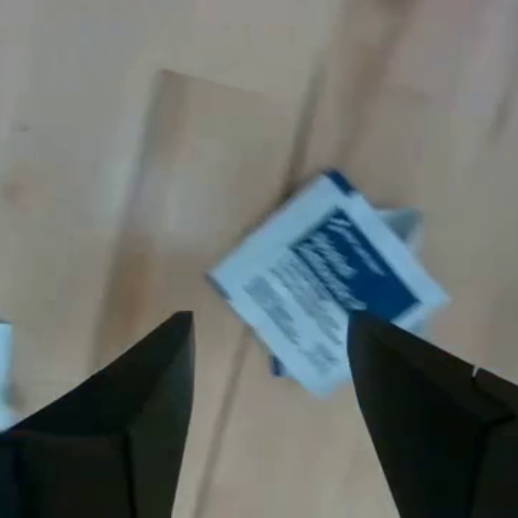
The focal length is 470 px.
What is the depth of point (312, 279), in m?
0.138
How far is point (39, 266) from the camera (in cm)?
14.1
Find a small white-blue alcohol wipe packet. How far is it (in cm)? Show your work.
Pixel: (321, 265)
Endpoints: (260, 340), (393, 231)
Span in the image = √((393 - 260)² + (340 - 231)²) = 172 px
Actual span ≈ 5.0 cm
Distance = focal length · actual span / span in the image = 470 · 5.0 / 172 = 13.7 cm
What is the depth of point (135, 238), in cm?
14.0
